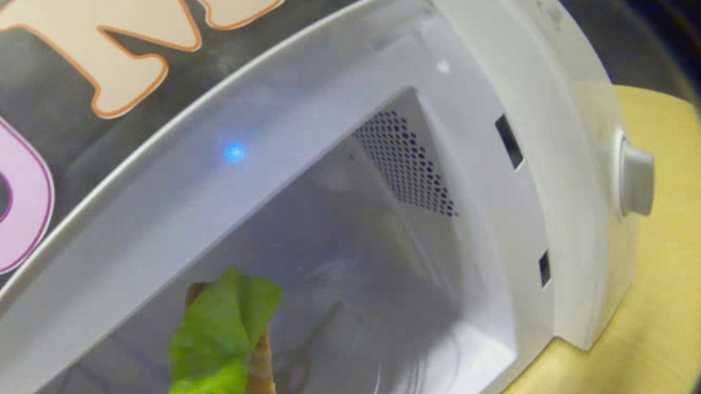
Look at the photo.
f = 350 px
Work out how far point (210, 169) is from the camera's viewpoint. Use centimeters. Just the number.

7

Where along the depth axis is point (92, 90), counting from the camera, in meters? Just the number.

0.34

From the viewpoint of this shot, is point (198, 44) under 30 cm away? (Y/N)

N

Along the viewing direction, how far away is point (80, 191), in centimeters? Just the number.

35

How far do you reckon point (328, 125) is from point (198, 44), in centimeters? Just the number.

43

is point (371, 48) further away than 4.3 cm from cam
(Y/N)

Y

